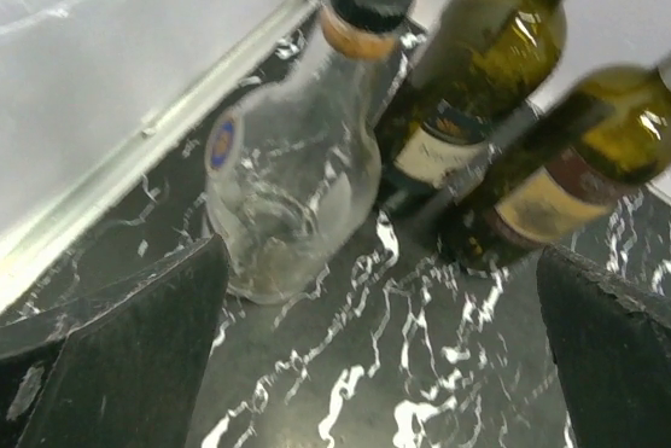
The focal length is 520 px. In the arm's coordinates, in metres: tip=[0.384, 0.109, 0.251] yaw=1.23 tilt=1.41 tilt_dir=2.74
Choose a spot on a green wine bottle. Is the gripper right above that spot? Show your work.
Green wine bottle: pixel (486, 60)
Spot straight below the gripper: (254, 382)
Gap right in the image ≈ 0.079 m
Gap up in the image ≈ 0.143 m
Image right, in the arm's axes = (cos(yaw), sin(yaw)) = (cos(1.23), sin(1.23)) = (0.334, 0.942)
Image up, in the arm's axes = (-sin(yaw), cos(yaw)) = (-0.942, 0.334)
Move = gap right × image right + gap up × image up = 0.079 × (0.334, 0.942) + 0.143 × (-0.942, 0.334) = (-0.108, 0.122) m
Goal = tip + move = (0.384, 0.109) + (-0.108, 0.122) = (0.276, 0.231) m
Length of the move = √((-0.108)² + 0.122²) = 0.163 m
Lined up (within 0.02 m)? 0.163 ≥ 0.02, so no
